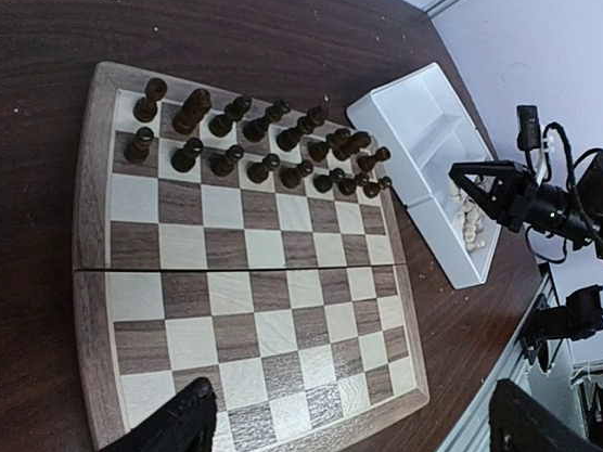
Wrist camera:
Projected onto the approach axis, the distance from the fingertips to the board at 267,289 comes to 13.5 cm.
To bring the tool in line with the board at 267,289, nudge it left.
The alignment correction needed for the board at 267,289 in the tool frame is 6.0 cm left and 6.0 cm down.
